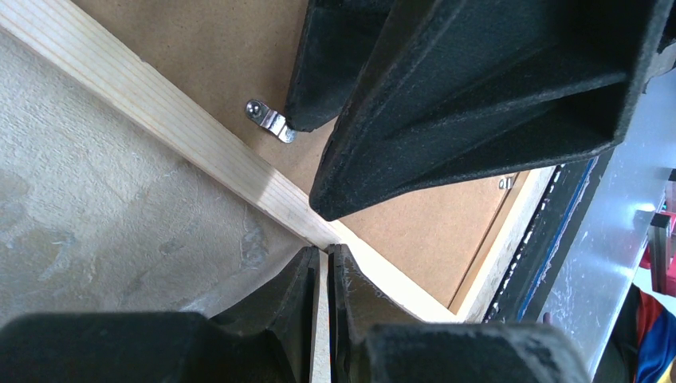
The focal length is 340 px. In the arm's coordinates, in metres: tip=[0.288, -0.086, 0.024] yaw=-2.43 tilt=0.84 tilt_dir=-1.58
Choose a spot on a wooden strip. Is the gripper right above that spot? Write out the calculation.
Wooden strip: at (50, 24)
Spot straight below the gripper: (305, 241)
Error right in the picture ≈ -0.080 m
Error up in the picture ≈ 0.079 m
Picture right, in the arm's axes = (cos(yaw), sin(yaw)) = (cos(-2.43), sin(-2.43)) = (-0.757, -0.653)
Picture up, in the arm's axes = (-sin(yaw), cos(yaw)) = (0.653, -0.757)
Move = error right · picture right + error up · picture up = -0.080 · (-0.757, -0.653) + 0.079 · (0.653, -0.757) = (0.112, -0.008) m
Goal = tip + move = (0.288, -0.086) + (0.112, -0.008) = (0.400, -0.094) m
Length of the move = √(0.112² + (-0.008)²) = 0.112 m
Lined up (within 0.02 m)? 0.112 ≥ 0.02, so no
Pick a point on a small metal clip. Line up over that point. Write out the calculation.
Small metal clip: at (261, 115)
Spot straight below the gripper: (305, 241)
Error right in the picture ≈ -0.023 m
Error up in the picture ≈ 0.059 m
Picture right, in the arm's axes = (cos(yaw), sin(yaw)) = (cos(-2.43), sin(-2.43)) = (-0.757, -0.653)
Picture up, in the arm's axes = (-sin(yaw), cos(yaw)) = (0.653, -0.757)
Move = error right · picture right + error up · picture up = -0.023 · (-0.757, -0.653) + 0.059 · (0.653, -0.757) = (0.056, -0.030) m
Goal = tip + move = (0.288, -0.086) + (0.056, -0.030) = (0.344, -0.116) m
Length of the move = √(0.056² + (-0.030)²) = 0.064 m
Lined up already (within 0.02 m)? 0.064 ≥ 0.02, so no
